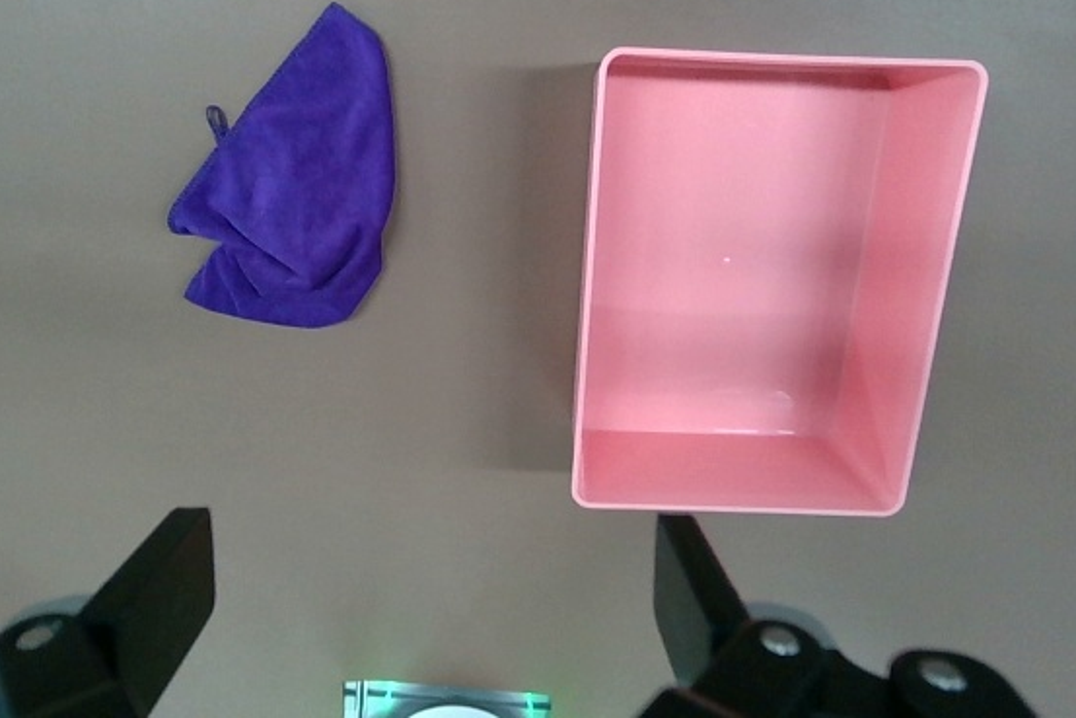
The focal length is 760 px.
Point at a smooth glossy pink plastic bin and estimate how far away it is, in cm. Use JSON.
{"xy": [773, 213], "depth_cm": 58.0}
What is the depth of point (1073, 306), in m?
0.599
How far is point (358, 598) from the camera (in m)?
0.685
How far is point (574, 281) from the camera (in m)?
0.601
